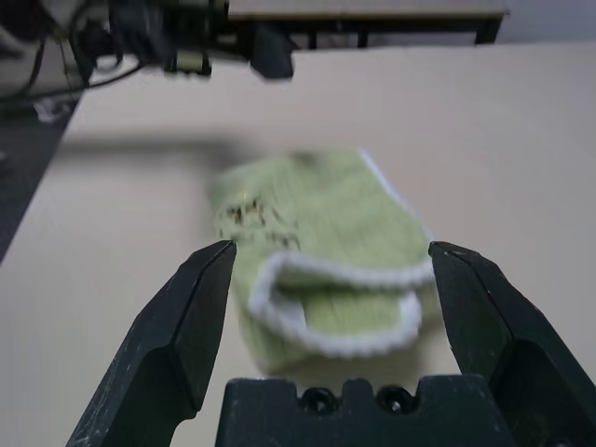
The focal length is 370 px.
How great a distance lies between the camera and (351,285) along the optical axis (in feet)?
0.69

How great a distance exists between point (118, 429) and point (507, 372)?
0.08 meters

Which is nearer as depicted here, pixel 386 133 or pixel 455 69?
pixel 386 133

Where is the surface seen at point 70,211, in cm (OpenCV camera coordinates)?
(-18.1, -1.0, 29.5)

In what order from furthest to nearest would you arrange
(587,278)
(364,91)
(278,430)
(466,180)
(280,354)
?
(364,91) > (466,180) > (587,278) > (280,354) > (278,430)

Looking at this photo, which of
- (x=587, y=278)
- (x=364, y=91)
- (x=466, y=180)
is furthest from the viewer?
(x=364, y=91)

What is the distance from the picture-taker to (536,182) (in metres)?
0.37

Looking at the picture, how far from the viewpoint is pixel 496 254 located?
28.2cm

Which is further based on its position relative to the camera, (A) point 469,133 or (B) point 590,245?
(A) point 469,133

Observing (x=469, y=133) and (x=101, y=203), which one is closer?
(x=101, y=203)

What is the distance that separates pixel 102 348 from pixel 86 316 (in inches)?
1.12

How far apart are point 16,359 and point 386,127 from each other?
0.42 meters

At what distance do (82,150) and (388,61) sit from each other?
1.884 feet

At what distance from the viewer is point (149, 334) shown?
78 millimetres

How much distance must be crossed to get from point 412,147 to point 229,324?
0.30 meters

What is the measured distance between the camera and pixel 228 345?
209 mm

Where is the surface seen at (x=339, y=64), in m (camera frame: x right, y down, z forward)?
(0.087, -0.292, 0.665)

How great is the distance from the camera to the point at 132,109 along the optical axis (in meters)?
0.46

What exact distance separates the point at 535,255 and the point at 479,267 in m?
0.23

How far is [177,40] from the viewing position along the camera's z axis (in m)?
0.26

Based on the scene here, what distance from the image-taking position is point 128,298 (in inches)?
9.04

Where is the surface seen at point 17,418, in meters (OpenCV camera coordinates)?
(-0.131, 0.093, 0.172)

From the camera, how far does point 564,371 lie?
0.221 feet
